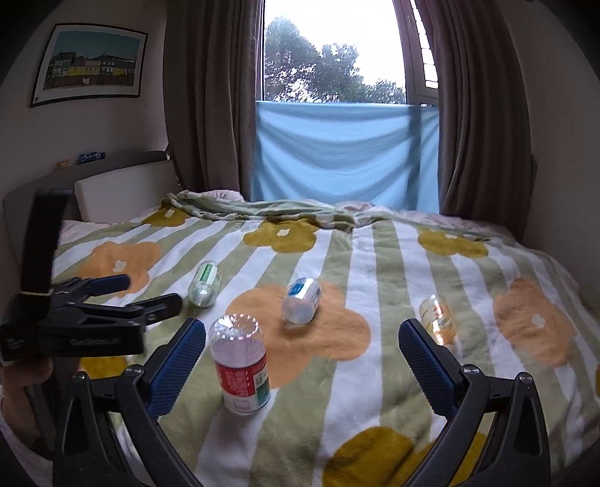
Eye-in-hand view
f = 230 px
estimated depth of pixel (233, 194) (mm) = 1020
distance from camera to pixel (288, 204) (mm) = 922
pixel (287, 181) depth (from camera) (mm) = 1307
